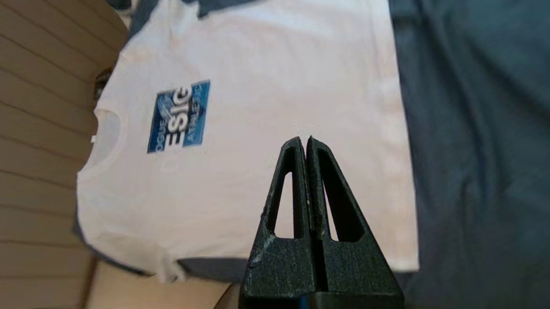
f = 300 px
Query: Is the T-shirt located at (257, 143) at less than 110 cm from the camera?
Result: Yes
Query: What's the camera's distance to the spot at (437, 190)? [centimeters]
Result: 35.8 cm
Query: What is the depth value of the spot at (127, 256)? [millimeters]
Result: 623 mm
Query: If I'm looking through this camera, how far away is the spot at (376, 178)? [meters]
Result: 0.401 m
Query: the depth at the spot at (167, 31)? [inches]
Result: 28.3 in
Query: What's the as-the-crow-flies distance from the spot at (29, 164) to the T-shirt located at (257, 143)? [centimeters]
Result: 129.3 cm
